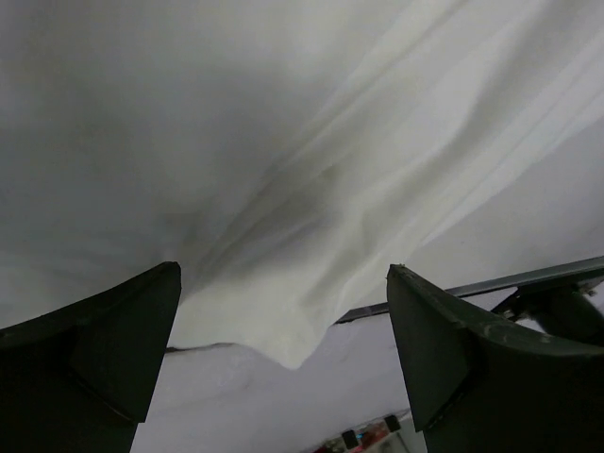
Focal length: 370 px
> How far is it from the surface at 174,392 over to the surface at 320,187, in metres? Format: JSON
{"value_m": 0.204}
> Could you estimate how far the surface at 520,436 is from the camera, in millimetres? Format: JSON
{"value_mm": 65}
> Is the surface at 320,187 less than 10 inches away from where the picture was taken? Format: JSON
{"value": true}
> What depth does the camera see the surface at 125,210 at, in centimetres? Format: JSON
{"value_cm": 14.2}
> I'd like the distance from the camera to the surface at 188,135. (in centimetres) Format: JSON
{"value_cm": 12.8}
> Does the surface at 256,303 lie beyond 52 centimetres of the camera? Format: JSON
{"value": false}
